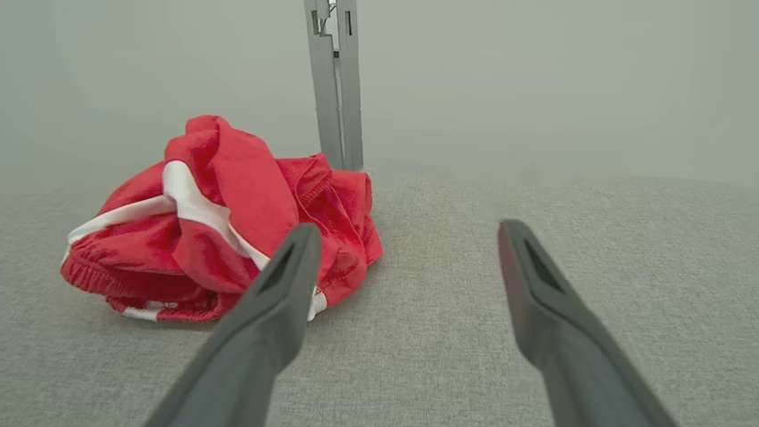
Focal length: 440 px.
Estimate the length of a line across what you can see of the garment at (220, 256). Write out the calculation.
True size ~ 11.7 cm
Opposite edges: (197, 320), (262, 141)
Size in pixels = sqrt((262 - 197)**2 + (320 - 141)**2) = 190 px
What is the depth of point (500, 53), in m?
0.69
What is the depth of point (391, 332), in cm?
26.7
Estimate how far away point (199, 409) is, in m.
0.06
